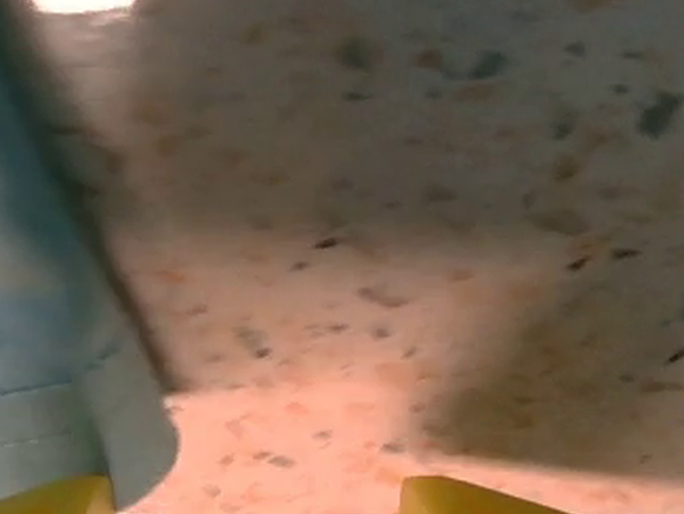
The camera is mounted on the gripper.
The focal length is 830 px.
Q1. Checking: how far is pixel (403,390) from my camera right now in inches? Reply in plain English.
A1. From the viewpoint of this photo, pixel (403,390) is 3.7 inches away.

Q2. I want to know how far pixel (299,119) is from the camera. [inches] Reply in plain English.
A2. By my estimate, pixel (299,119) is 2.8 inches from the camera.

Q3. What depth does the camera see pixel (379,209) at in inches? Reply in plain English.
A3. By my estimate, pixel (379,209) is 3.0 inches from the camera.

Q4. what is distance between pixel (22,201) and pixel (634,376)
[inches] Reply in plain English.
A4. The distance of pixel (22,201) from pixel (634,376) is about 2.5 inches.

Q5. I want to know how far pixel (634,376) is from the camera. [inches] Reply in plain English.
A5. From the viewpoint of this photo, pixel (634,376) is 3.4 inches away.

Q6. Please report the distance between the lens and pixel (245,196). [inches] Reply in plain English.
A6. Measured from the camera, pixel (245,196) is 3.1 inches away.

